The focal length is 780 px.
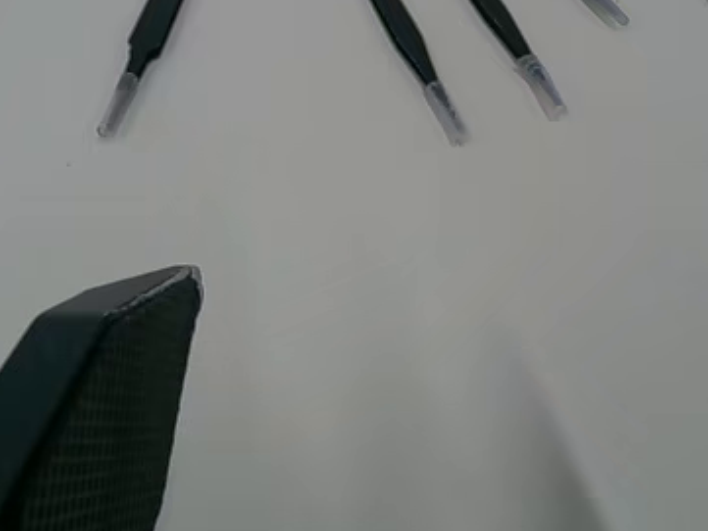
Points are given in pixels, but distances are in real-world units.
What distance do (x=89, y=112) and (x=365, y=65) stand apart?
0.261 feet

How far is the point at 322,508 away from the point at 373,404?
23 millimetres

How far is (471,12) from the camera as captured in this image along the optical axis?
25.2cm

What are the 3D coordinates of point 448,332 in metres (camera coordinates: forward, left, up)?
(0.168, -0.020, -0.014)

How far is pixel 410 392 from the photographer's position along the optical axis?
0.158 meters

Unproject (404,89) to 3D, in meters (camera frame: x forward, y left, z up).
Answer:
(0.223, -0.015, 0.052)

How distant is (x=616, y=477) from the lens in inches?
5.78

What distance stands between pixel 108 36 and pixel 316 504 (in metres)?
0.160

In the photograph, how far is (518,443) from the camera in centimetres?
15.2

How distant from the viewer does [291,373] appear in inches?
6.25

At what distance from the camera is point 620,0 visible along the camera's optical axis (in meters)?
0.263

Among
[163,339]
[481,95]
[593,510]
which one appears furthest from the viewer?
[481,95]

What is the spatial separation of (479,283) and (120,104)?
10.9 cm

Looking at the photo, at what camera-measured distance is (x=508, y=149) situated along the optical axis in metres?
0.207

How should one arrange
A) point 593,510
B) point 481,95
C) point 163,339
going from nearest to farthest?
point 163,339, point 593,510, point 481,95

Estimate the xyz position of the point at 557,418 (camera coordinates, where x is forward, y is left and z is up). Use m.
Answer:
(0.155, -0.041, -0.030)

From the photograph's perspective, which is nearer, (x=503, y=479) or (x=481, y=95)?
(x=503, y=479)

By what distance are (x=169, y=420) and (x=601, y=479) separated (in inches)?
3.51

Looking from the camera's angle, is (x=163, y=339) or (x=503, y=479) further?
(x=503, y=479)

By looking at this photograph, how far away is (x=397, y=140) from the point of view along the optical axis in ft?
0.685

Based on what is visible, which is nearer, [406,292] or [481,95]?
[406,292]

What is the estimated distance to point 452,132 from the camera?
21.1 centimetres

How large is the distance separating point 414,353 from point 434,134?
7.2cm
